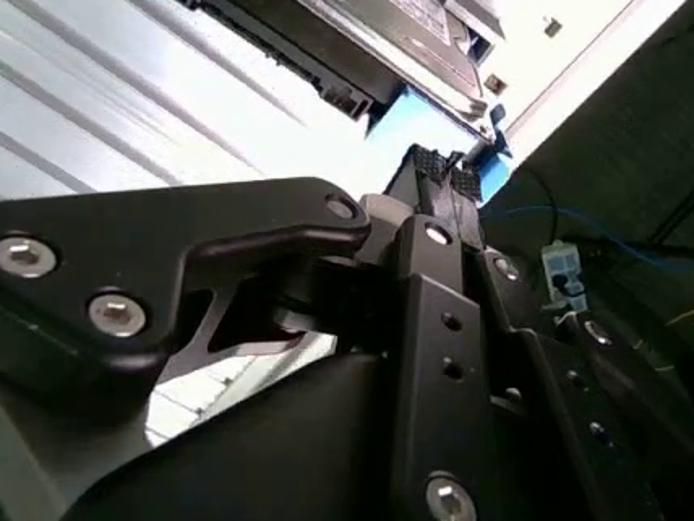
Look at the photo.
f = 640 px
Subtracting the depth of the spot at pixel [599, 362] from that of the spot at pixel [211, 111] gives 24.3 cm.
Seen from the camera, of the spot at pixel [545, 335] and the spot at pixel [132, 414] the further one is the spot at pixel [545, 335].
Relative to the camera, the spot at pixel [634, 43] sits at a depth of 30.7 cm.
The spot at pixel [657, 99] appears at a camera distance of 110.5 cm.
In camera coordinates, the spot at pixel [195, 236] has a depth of 9.1 cm.
